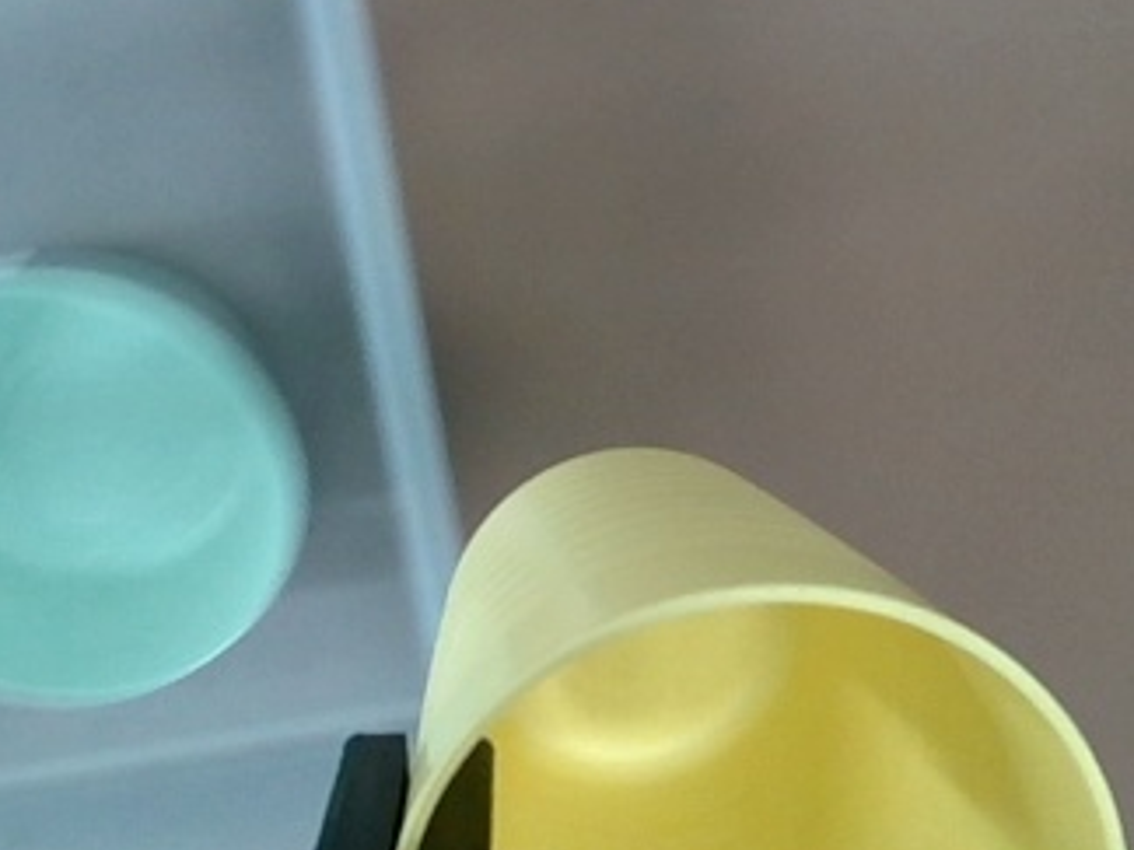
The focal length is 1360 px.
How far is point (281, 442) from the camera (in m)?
0.39
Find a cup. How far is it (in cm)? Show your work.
Pixel: (50, 463)
Endpoints: (50, 264), (50, 704)
Size in the image = 704 - 264 = 440 px
Physical size ≈ 12.3 cm
Distance from the camera = focal length × physical size / size in the image = 1360 × 12.3 / 440 = 38.0 cm
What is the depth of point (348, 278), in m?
0.38
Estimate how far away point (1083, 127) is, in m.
0.37
